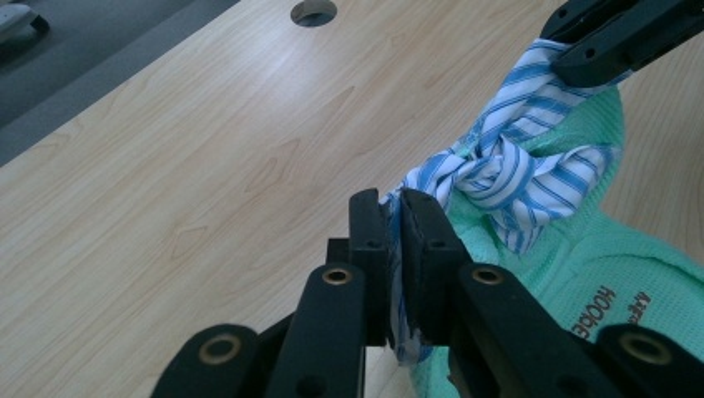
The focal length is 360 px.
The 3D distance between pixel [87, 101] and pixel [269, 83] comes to 114.3 centimetres.
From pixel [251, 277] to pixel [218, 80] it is 19.7 centimetres.
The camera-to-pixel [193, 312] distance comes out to 23.1 centimetres.
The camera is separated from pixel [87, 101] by 114.3 centimetres.
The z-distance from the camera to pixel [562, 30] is 12.3 centimetres.
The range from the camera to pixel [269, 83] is 32.7 centimetres.
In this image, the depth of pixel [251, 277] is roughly 24.0 centimetres.
